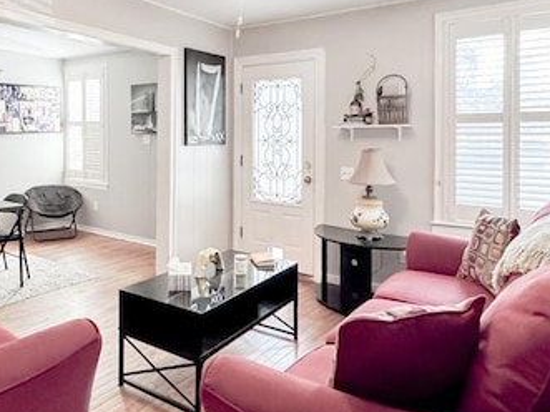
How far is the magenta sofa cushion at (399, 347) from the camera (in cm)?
115.5
